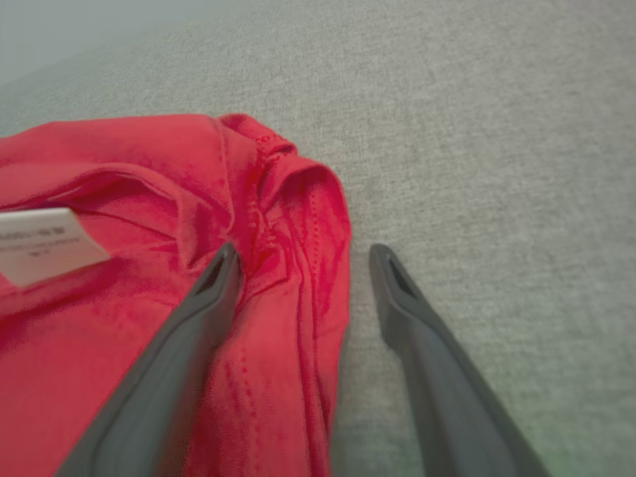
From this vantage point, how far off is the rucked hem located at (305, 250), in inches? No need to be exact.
4 in
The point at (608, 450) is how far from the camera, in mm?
65 mm
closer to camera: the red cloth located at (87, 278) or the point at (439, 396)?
The point at (439, 396)
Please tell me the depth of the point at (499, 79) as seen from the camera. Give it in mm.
123 mm
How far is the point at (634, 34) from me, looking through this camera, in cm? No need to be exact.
12 cm
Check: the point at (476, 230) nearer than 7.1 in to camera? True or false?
True
